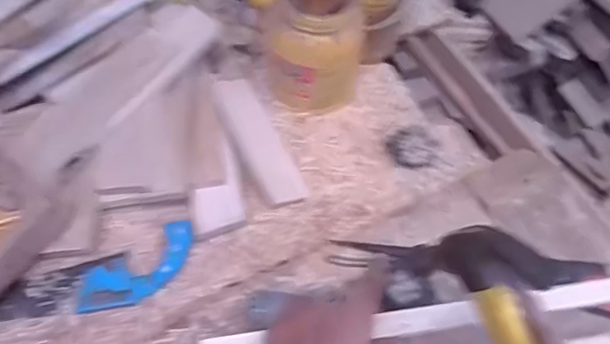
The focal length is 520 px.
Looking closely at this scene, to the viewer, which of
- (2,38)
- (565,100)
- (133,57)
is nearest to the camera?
(2,38)

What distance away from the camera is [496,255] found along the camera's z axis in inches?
15.32

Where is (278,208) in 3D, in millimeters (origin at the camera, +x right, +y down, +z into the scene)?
(-42, 57, 815)

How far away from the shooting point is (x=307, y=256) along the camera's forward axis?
0.767 metres

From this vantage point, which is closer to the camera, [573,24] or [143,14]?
[143,14]

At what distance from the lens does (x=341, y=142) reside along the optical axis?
2.878 ft

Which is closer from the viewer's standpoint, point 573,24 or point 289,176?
point 289,176

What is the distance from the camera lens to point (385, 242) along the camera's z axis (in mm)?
770

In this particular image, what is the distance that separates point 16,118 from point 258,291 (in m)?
0.443

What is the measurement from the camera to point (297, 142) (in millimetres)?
856

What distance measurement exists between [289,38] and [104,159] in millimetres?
323

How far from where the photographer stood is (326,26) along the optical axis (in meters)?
0.752

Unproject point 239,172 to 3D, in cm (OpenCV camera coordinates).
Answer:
(-10.3, 0.0, 81.9)

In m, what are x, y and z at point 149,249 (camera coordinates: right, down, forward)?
(-0.221, 0.110, 0.748)

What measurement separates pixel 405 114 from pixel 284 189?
28.3 centimetres

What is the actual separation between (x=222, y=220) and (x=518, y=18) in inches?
42.15

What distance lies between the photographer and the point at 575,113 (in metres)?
1.553

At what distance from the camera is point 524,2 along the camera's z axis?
1.367 meters

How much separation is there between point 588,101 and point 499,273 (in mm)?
1337

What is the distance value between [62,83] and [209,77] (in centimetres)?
22.3

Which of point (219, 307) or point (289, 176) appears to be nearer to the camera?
point (219, 307)

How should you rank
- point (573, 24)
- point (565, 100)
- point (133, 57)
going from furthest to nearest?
1. point (565, 100)
2. point (573, 24)
3. point (133, 57)

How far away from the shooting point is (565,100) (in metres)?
1.539
